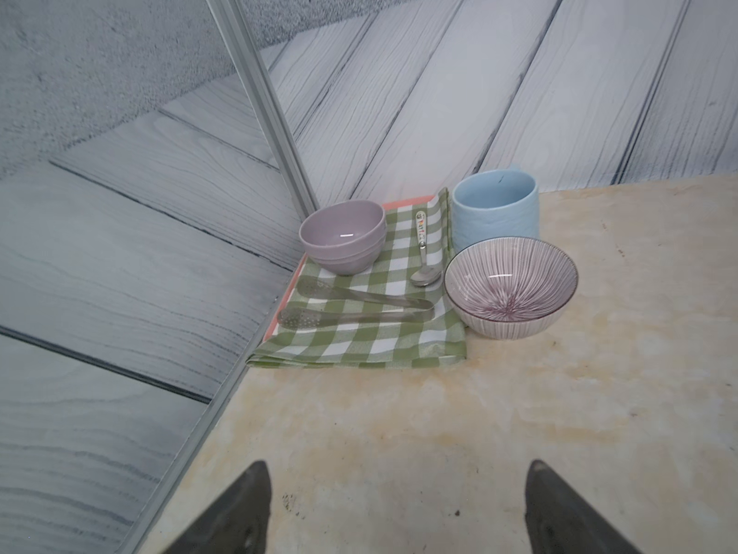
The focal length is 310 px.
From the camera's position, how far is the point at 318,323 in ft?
1.10

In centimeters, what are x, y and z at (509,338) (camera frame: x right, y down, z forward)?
(12.1, 4.9, 25.7)

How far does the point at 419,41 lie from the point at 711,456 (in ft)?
1.52

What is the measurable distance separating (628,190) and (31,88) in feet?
2.06

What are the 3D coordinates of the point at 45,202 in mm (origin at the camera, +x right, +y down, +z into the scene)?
(-256, -55, 264)

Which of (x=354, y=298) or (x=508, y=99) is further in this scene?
(x=508, y=99)

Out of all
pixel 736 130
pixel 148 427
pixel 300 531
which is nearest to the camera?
pixel 300 531

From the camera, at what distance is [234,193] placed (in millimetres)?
443

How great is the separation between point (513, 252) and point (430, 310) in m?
0.09

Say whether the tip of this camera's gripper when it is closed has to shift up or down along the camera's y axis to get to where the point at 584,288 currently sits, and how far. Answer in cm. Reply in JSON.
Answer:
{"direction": "up", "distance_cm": 4.3}

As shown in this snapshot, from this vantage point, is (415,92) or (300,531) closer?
(300,531)

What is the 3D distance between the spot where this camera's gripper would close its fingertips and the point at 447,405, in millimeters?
170

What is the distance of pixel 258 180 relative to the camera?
0.48 m

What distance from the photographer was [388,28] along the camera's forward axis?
394mm

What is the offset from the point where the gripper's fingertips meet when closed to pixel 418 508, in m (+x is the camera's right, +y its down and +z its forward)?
(0.028, 0.092, 0.108)

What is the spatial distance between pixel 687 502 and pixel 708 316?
0.523 ft

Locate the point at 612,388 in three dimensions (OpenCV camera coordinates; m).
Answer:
(0.187, 0.080, 0.223)

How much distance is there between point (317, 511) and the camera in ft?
0.71

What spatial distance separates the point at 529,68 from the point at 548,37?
3.2 cm

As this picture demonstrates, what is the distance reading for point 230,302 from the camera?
0.41m

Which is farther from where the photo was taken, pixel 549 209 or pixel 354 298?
pixel 549 209

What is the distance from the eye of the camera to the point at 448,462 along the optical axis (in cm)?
21.6

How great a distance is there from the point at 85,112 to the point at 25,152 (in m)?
0.06

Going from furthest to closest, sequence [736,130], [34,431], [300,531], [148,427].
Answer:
[736,130] → [148,427] → [34,431] → [300,531]

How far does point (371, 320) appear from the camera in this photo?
1.064ft

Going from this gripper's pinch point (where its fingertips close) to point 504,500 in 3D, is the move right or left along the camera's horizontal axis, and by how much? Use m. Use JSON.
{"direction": "right", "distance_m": 0.082}

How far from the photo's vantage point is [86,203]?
11.37 inches
